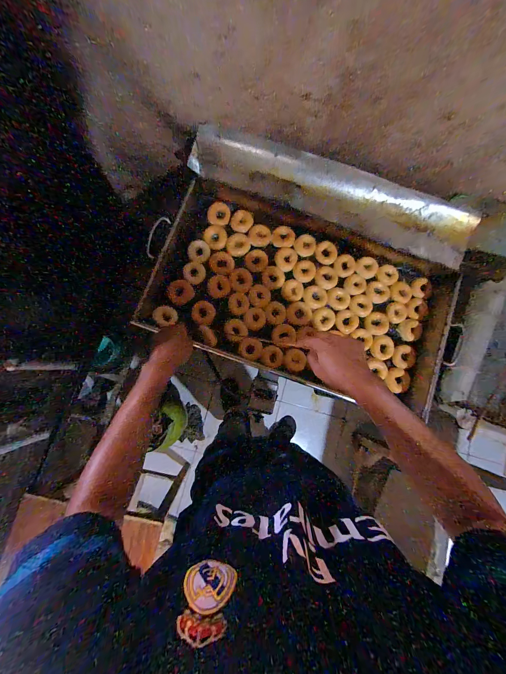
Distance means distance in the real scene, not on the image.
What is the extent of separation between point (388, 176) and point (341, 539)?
822 millimetres

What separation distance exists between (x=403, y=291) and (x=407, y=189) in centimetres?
29.0

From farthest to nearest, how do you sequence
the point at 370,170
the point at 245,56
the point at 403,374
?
the point at 403,374 → the point at 370,170 → the point at 245,56

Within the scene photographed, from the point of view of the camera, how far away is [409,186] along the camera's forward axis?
2.268ft

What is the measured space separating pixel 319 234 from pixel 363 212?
0.449 ft

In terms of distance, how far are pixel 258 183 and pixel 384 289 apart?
1.670 ft

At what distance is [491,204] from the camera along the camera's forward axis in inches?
25.77

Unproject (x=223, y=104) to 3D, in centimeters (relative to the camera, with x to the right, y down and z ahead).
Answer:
(-7.6, -59.3, 64.6)

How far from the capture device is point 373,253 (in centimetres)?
81.7

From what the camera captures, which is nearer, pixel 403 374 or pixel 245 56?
pixel 245 56

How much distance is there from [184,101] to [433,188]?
681 mm

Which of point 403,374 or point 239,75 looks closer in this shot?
point 239,75

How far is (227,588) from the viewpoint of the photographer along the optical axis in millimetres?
226

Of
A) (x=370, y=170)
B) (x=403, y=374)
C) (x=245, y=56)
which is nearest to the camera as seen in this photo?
(x=245, y=56)

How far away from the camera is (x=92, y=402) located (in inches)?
16.87

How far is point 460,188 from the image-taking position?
0.663 metres

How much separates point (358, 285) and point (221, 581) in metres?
0.794

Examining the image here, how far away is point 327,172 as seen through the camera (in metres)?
0.706

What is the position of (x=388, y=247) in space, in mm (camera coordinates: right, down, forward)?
(428, -283, 798)

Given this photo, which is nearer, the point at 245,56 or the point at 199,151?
the point at 245,56

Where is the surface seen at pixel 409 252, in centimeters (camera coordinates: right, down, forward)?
(48.8, -26.4, 79.0)

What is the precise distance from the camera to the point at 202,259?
78.6cm

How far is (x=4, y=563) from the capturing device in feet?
0.885
